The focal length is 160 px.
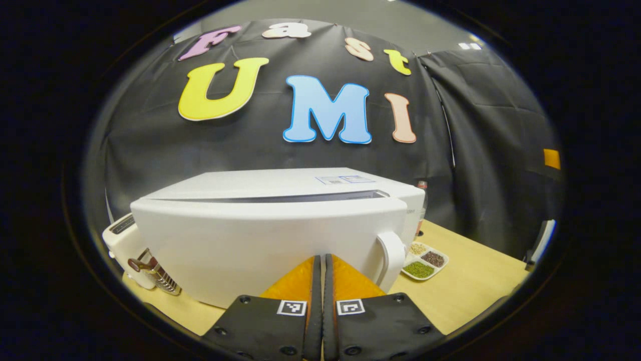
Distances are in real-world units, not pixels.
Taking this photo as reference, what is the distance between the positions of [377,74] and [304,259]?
0.950 m

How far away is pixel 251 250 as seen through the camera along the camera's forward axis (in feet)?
0.422

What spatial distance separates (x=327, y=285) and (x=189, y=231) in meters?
0.140

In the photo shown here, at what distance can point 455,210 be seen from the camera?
2.670ft

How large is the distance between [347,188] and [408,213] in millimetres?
101

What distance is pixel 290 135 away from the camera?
0.534 m

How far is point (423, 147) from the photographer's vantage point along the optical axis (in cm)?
74.8

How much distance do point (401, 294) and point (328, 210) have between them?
0.322 feet

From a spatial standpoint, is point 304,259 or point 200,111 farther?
point 200,111

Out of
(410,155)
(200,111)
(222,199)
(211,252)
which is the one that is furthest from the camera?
(410,155)

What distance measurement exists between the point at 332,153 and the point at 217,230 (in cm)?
52.8

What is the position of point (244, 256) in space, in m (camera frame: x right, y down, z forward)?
(-0.074, 0.081, 0.128)

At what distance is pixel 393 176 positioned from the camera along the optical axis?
0.692m

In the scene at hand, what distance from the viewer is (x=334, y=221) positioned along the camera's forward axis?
0.455 feet

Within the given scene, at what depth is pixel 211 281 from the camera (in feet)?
0.415

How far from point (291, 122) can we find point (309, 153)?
0.472 ft

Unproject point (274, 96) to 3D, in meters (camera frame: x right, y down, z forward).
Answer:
(-0.168, -0.357, 0.488)

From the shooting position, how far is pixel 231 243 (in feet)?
0.406

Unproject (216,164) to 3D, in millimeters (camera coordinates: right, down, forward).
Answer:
(-350, -72, 454)

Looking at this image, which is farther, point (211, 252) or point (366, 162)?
point (366, 162)

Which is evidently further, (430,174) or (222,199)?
(430,174)

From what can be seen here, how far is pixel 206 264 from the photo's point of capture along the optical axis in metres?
0.122

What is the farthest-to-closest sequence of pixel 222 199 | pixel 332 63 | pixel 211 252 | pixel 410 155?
pixel 410 155, pixel 332 63, pixel 222 199, pixel 211 252
